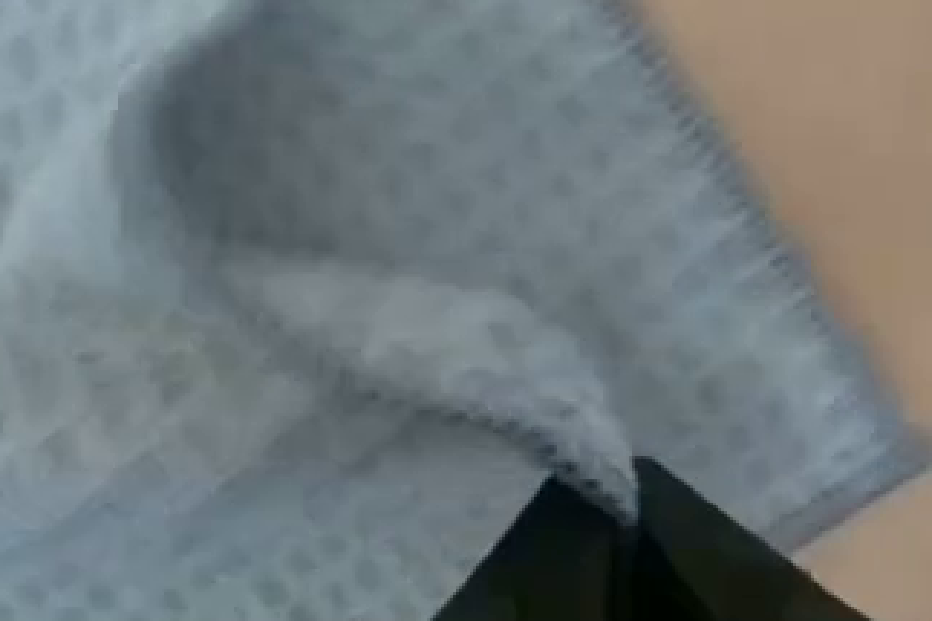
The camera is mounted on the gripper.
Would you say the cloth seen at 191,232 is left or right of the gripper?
Left!
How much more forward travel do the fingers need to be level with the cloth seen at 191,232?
Close to 0.030m.
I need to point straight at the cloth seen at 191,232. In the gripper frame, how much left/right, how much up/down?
Go 0.057m left and 0.027m up.
